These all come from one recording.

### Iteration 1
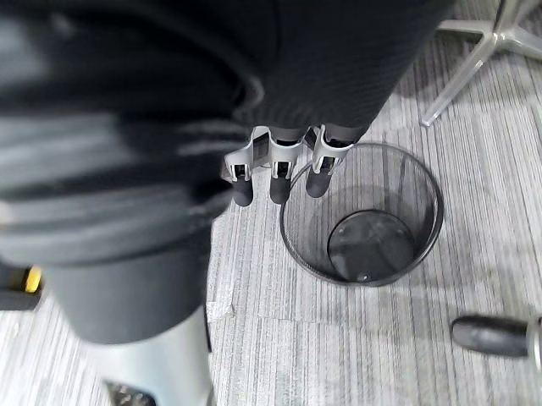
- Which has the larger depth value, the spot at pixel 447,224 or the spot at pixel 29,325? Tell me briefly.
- Looks like the spot at pixel 29,325.
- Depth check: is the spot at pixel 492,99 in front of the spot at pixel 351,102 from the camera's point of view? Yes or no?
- no
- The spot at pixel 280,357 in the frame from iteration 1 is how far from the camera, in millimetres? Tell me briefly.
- It's 576 mm away.

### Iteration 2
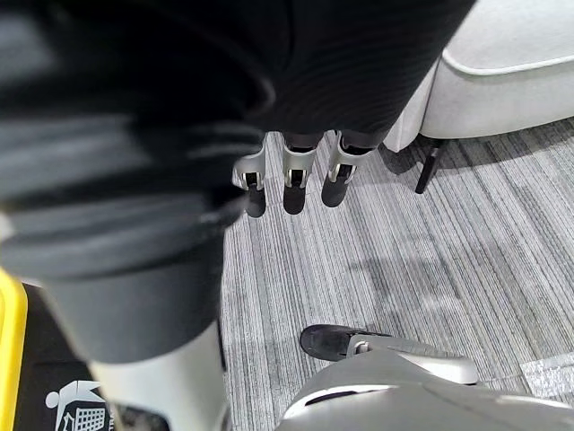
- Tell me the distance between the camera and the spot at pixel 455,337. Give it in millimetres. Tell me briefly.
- 503 mm or so.
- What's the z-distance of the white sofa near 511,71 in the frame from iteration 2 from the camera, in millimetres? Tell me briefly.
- It's 306 mm away.
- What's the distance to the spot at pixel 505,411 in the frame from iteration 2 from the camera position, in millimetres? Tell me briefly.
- It's roughly 110 mm from the lens.
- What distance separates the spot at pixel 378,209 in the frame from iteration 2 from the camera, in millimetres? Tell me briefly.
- About 626 mm.
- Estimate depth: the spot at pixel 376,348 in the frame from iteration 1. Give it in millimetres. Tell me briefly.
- 511 mm or so.
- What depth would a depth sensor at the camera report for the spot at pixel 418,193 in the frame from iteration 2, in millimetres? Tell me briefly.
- Its depth is about 616 mm.
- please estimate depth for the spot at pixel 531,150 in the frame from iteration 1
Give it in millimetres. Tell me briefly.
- Roughly 500 mm from the viewpoint.
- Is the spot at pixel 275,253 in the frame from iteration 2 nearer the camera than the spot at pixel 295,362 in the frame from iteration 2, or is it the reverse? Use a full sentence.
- It's the spot at pixel 295,362 in the frame from iteration 2.
